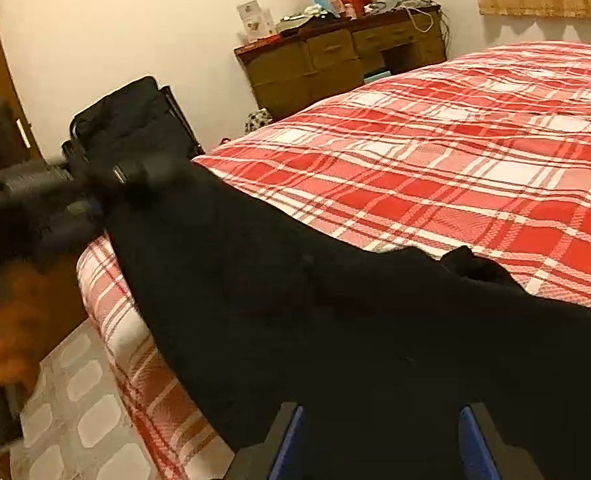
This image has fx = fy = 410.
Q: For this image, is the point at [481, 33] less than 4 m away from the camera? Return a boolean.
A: True
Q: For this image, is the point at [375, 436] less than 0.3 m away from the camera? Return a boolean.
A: True
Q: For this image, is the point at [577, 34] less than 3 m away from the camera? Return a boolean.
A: True
